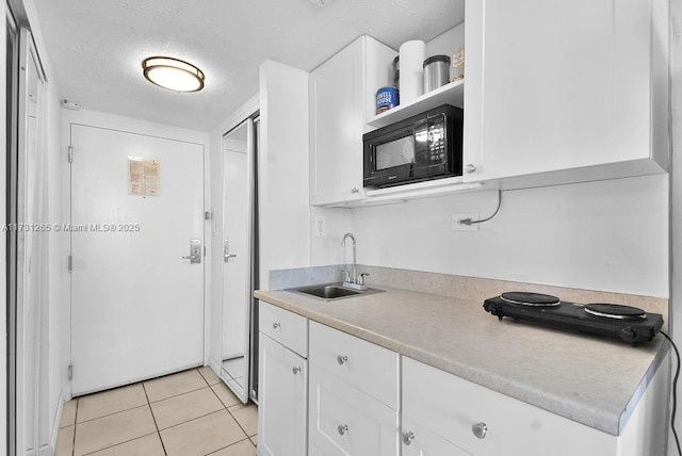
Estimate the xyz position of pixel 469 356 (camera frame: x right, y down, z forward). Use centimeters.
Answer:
(34, 34, 88)

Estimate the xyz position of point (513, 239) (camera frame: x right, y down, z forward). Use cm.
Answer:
(75, 5, 143)

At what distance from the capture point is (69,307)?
254 cm

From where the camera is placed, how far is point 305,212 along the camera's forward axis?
2.07 meters

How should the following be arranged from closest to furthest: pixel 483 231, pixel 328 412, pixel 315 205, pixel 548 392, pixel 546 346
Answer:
pixel 548 392 → pixel 546 346 → pixel 328 412 → pixel 483 231 → pixel 315 205

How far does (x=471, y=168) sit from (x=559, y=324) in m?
0.59

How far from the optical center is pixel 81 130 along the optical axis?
8.50 feet

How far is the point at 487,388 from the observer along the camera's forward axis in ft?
2.58

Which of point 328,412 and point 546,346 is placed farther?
point 328,412

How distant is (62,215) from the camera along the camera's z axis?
2.49 meters

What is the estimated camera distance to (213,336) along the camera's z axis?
10.1ft

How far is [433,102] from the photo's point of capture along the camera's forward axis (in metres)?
1.49

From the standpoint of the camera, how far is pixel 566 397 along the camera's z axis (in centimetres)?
67

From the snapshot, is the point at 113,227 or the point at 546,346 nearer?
the point at 546,346

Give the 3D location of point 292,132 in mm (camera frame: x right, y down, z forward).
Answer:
(-299, -588, 2031)

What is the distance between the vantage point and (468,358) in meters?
0.86

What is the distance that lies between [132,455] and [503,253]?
2.31m

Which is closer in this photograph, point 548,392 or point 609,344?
point 548,392

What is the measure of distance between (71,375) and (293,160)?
95.5 inches

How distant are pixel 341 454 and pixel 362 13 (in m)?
1.86

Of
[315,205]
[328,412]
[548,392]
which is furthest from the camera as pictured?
[315,205]

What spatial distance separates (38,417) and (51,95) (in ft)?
5.96

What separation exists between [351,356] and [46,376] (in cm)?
179
